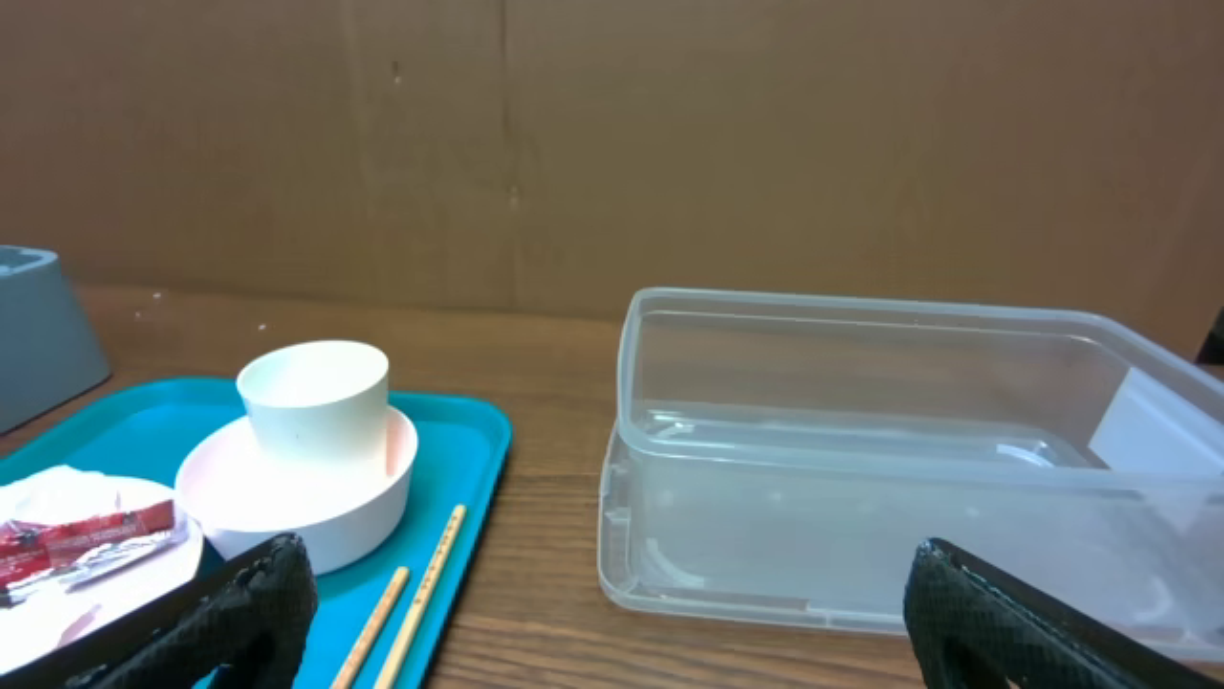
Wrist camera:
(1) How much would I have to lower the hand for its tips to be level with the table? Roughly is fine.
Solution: 19 centimeters
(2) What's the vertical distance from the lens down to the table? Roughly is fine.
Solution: 26 centimeters
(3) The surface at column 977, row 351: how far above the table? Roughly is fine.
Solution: 8 centimeters
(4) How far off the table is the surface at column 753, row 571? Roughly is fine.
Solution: 2 centimeters
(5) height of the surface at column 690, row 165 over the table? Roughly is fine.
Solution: 16 centimeters
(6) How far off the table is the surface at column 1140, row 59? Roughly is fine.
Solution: 26 centimeters
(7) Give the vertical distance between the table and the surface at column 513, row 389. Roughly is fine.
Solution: 0 centimeters
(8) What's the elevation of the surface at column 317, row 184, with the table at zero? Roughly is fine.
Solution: 12 centimeters
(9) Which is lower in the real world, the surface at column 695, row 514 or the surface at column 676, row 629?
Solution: the surface at column 676, row 629
